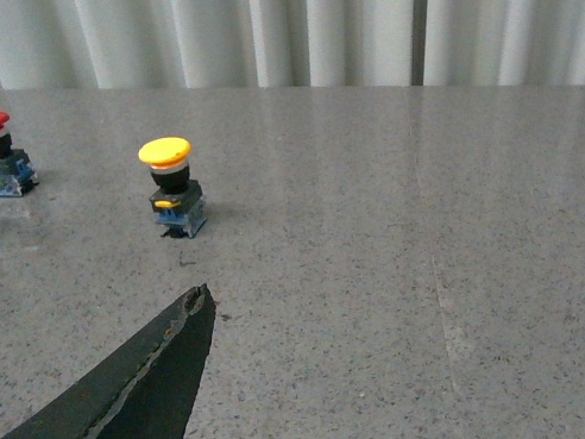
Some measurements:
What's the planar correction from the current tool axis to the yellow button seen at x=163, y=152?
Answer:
left 15.1 cm, down 8.3 cm
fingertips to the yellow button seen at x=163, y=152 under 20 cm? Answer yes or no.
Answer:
no
